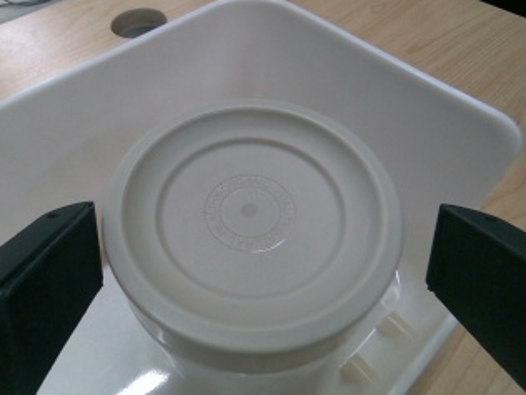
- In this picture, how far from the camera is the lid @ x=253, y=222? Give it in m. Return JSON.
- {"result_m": 0.097}
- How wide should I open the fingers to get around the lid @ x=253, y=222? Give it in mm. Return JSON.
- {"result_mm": 72}
